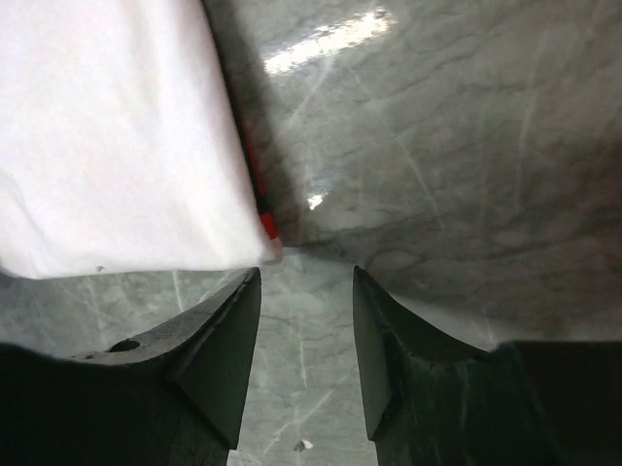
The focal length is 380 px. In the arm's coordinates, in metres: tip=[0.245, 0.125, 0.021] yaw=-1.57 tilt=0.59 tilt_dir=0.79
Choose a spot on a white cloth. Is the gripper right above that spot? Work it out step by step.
White cloth: at (123, 174)
Spot straight below the gripper: (318, 263)
Gap right in the image ~ -0.083 m
Gap up in the image ~ 0.033 m
Image right, in the arm's axes = (cos(yaw), sin(yaw)) = (cos(-1.57), sin(-1.57)) = (0.001, -1.000)
Image up, in the arm's axes = (-sin(yaw), cos(yaw)) = (1.000, 0.001)
Move = gap right * image right + gap up * image up = -0.083 * (0.001, -1.000) + 0.033 * (1.000, 0.001) = (0.033, 0.083) m
Target = tip + move = (0.245, 0.125) + (0.033, 0.083) = (0.278, 0.208) m
Length of the move = sqrt(0.033**2 + 0.083**2) = 0.089 m
Lined up (within 0.02 m)? 0.089 >= 0.02, so no
